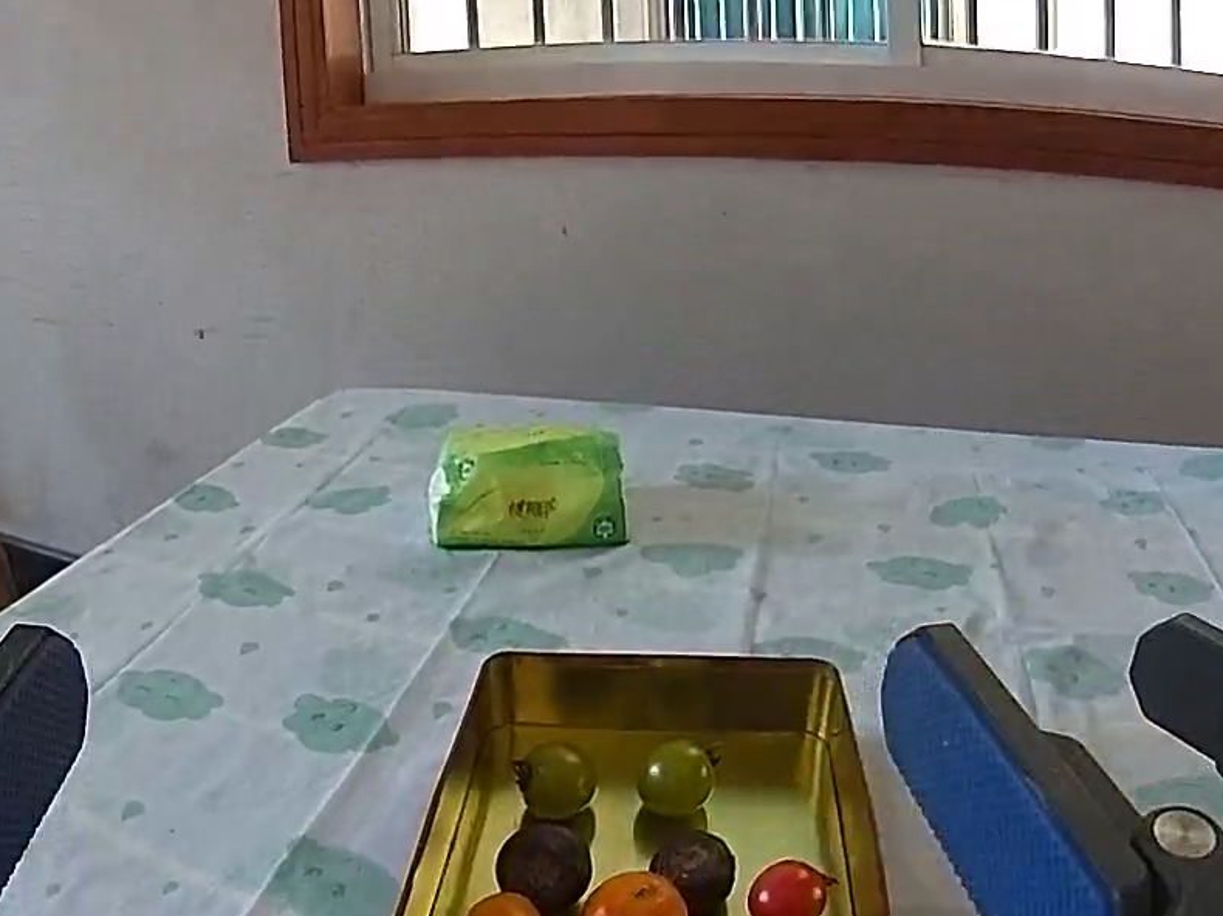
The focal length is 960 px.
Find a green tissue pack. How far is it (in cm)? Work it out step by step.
Pixel: (527, 486)
Endpoints: (429, 486), (623, 486)
Span in pixels = 623 - 429 = 194 px
Actual span ≈ 13.5 cm
Depth = focal length · actual span / span in pixels = 960 · 13.5 / 194 = 66.8 cm
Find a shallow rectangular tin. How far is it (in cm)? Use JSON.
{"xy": [856, 792], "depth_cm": 35.1}
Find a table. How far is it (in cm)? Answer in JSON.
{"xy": [245, 792], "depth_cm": 42.7}
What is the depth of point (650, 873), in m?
0.332
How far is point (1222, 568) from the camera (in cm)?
52.2
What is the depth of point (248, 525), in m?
0.710
